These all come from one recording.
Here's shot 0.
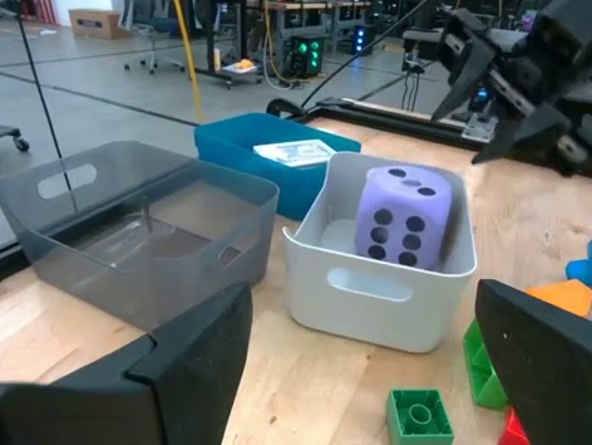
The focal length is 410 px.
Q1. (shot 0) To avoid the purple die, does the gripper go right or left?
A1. left

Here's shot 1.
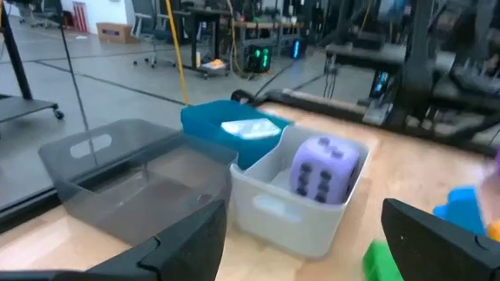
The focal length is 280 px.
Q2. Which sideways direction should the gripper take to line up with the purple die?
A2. right

